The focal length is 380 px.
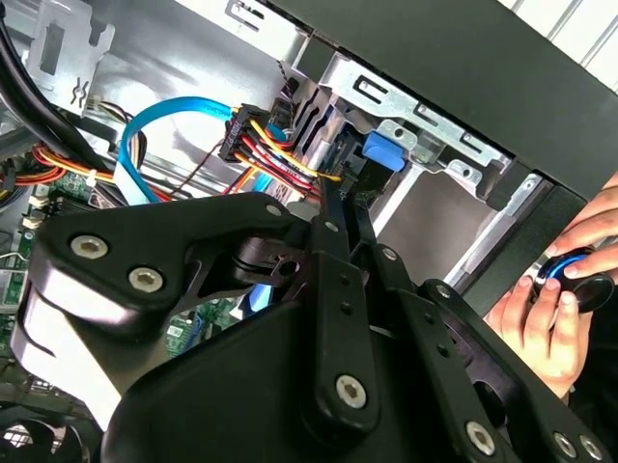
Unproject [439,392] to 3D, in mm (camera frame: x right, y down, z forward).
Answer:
(25, 31, 71)

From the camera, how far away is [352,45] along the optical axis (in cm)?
12.1

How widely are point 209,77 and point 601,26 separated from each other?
29.8 centimetres

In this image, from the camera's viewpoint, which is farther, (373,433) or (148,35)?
(148,35)

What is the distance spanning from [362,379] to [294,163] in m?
0.10

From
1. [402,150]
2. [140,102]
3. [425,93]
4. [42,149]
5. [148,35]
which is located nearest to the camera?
[425,93]

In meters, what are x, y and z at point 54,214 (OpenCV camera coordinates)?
(-0.194, -0.011, 0.290)

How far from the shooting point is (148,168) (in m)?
0.31

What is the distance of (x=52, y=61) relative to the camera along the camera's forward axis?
0.21 meters

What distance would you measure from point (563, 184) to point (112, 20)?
0.933 ft

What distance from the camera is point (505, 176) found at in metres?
0.15

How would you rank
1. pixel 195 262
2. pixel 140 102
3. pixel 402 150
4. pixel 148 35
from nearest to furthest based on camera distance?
pixel 195 262 → pixel 402 150 → pixel 148 35 → pixel 140 102

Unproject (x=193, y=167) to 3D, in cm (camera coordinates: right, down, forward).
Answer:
(-9.3, -5.0, 31.2)

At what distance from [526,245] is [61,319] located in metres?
0.17

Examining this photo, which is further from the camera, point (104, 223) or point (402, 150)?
point (402, 150)

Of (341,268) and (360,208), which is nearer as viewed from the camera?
(341,268)

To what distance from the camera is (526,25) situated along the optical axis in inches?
4.79

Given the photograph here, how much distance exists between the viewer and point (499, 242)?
0.17 metres

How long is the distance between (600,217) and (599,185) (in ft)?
0.75

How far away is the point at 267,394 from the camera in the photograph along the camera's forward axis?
64mm

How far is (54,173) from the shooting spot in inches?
9.99

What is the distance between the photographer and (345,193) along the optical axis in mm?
161

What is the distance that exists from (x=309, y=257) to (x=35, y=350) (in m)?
0.06
